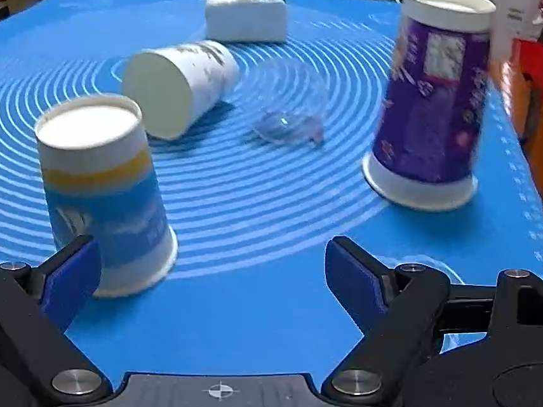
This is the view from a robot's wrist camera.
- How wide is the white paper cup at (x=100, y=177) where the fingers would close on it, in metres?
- 0.054 metres
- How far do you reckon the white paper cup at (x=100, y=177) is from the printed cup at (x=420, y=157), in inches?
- 7.1 inches
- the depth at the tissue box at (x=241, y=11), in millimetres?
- 506 millimetres
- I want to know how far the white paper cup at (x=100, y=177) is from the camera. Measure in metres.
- 0.201 metres
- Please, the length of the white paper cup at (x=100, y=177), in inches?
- 4.0 inches
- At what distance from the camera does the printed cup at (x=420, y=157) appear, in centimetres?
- 26.2 centimetres
